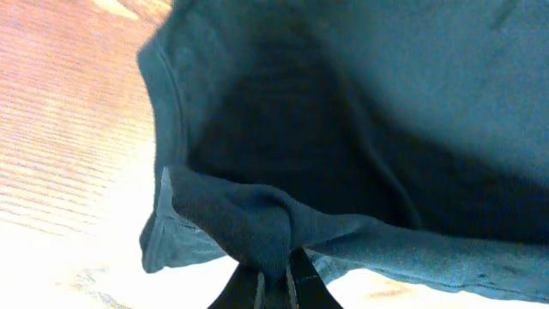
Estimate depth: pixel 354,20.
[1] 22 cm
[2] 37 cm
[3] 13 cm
1
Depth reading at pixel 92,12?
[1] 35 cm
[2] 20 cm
2
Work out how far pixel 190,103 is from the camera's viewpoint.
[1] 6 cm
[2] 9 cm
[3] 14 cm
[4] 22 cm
4
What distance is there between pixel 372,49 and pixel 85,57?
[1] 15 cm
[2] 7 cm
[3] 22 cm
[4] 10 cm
3
